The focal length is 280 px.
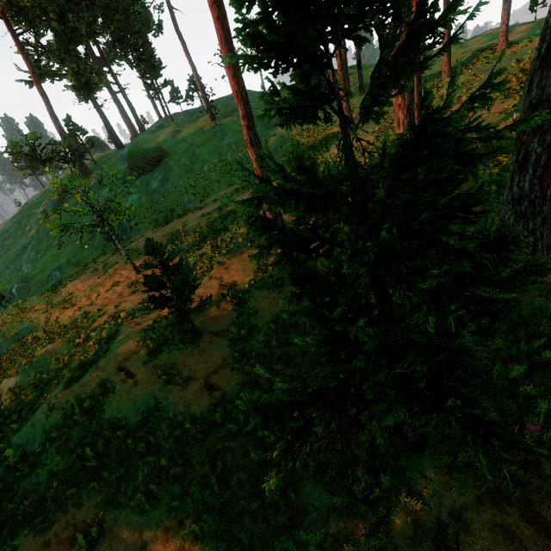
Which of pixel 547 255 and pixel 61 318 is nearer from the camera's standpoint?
pixel 547 255

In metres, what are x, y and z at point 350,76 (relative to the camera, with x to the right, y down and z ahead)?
(12.60, -33.35, 46.09)

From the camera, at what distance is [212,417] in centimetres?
667

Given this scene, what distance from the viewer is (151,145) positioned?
4450 centimetres

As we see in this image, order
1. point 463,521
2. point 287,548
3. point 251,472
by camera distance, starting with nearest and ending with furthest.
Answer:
1. point 463,521
2. point 287,548
3. point 251,472

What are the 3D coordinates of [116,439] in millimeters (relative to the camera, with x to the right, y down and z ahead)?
(-4365, 4507, 7570)

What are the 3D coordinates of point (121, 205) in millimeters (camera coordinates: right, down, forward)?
(-8934, -4079, 16016)

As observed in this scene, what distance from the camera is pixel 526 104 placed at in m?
5.19

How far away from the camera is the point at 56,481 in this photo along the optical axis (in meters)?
7.38

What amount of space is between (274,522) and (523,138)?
8.58 m

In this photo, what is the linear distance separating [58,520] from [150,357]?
14.1 ft

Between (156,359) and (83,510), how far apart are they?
12.9 feet

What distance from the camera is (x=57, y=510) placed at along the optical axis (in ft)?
22.7

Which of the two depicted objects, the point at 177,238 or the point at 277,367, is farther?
the point at 177,238

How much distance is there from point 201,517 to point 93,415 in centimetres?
506

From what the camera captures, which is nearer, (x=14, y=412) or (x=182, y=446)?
(x=182, y=446)

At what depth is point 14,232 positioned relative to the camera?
5203 cm

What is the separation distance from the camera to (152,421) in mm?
7406

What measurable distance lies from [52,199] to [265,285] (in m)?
54.5

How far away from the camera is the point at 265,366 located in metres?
7.36

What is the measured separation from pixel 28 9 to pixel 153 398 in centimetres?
6544

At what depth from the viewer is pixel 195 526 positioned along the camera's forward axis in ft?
17.4

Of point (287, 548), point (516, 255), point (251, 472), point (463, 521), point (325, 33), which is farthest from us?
point (251, 472)
